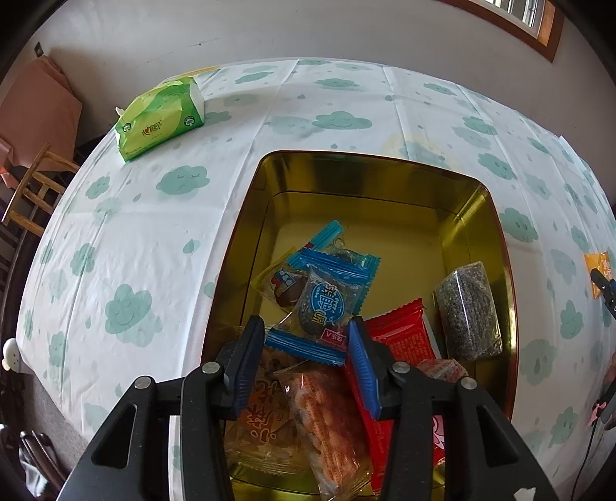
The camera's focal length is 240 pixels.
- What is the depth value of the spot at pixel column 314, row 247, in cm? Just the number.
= 14.6
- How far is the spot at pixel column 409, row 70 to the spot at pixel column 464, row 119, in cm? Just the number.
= 19.1
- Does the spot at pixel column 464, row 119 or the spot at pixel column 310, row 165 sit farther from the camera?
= spot at pixel column 464, row 119
